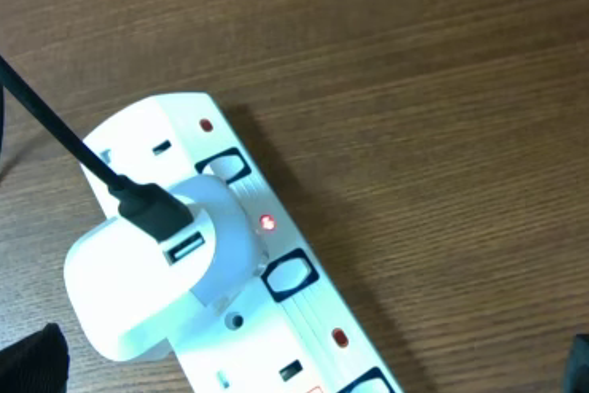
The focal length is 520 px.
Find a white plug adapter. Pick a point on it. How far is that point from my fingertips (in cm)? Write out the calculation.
Where the fingertips would meet: pixel (315, 358), depth ≈ 9.5 cm
White plug adapter: pixel (150, 288), depth ≈ 17.4 cm
Forward = object depth - fingertip depth = 17.4 - 9.5 = 7.9 cm
Right of the fingertips ≈ -5.6 cm
Down from the fingertips ≈ 0.6 cm
Straight-line distance = √(forward² + right² + down²) = √(7.9² + (-5.6)² + 0.6²) = 9.7 cm
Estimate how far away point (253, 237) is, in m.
0.184
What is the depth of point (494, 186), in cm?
22.8
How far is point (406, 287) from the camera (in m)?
0.218
